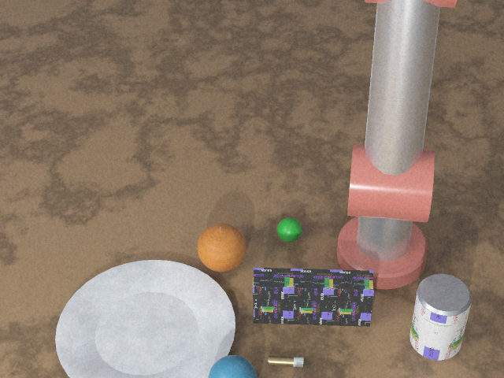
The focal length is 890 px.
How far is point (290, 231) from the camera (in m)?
1.407
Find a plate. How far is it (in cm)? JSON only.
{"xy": [146, 324], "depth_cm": 131.6}
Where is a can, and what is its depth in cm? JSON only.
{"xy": [440, 316], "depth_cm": 119.2}
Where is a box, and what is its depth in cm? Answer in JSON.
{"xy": [313, 297], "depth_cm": 126.8}
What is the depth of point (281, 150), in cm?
159.8
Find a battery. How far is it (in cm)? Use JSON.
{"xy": [286, 361], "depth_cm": 125.2}
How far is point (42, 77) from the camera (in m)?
1.771
